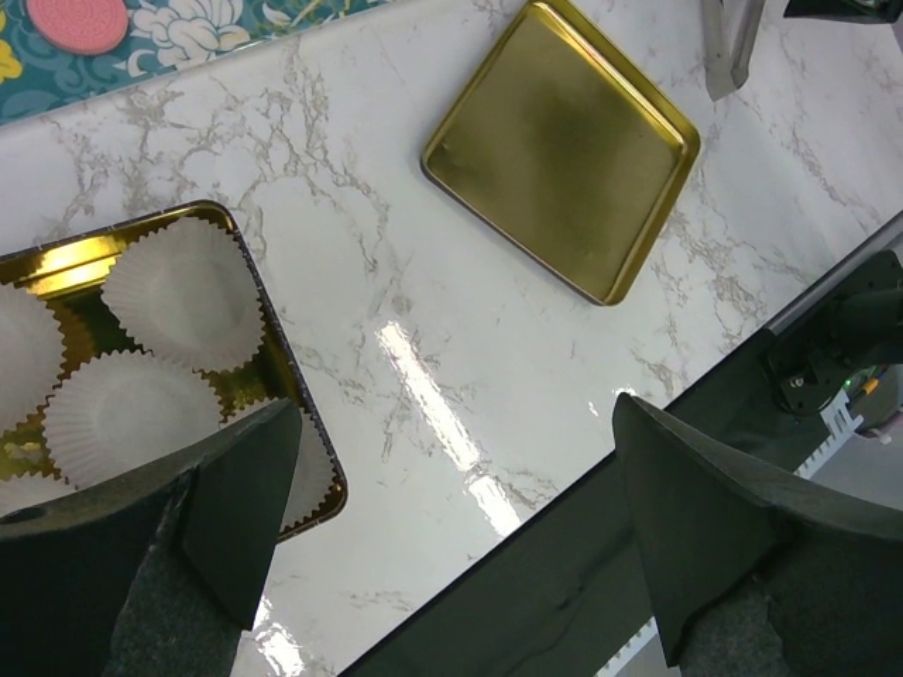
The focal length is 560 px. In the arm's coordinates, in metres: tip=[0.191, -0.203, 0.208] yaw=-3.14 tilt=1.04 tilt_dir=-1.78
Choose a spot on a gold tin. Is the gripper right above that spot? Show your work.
Gold tin: at (559, 144)
Where the gripper would land: (345, 408)
Offset right in the picture: about 0.146 m
Offset up in the picture: about 0.189 m
Picture right, in the arm's axes = (cos(yaw), sin(yaw)) = (cos(-3.14), sin(-3.14)) = (-1.000, -0.002)
Picture up, in the arm's axes = (-sin(yaw), cos(yaw)) = (0.002, -1.000)
Move = offset right * picture right + offset up * picture up = 0.146 * (-1.000, -0.002) + 0.189 * (0.002, -1.000) = (-0.146, -0.189) m
New position = tip + move = (0.191, -0.203) + (-0.146, -0.189) = (0.045, -0.392) m
Distance to move = sqrt((-0.146)^2 + (-0.189)^2) = 0.239 m
Lined up (within 0.02 m)? 0.239 >= 0.02, so no
